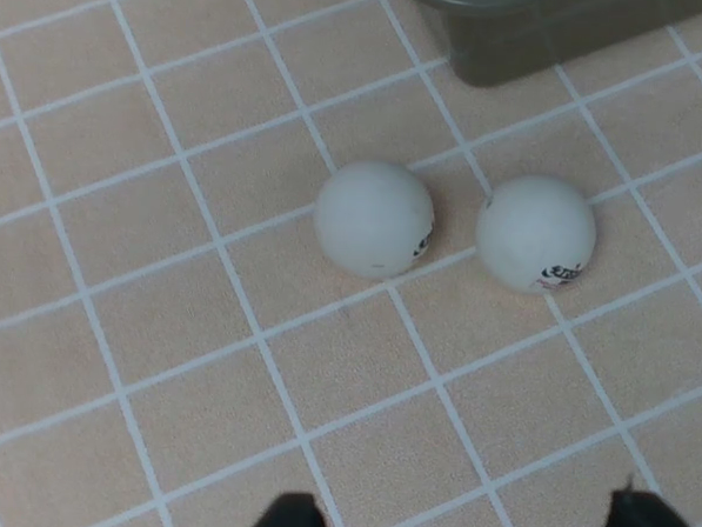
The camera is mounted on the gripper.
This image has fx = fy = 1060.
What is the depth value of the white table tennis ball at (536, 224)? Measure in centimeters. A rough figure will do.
approximately 34 cm

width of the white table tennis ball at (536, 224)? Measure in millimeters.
approximately 38 mm

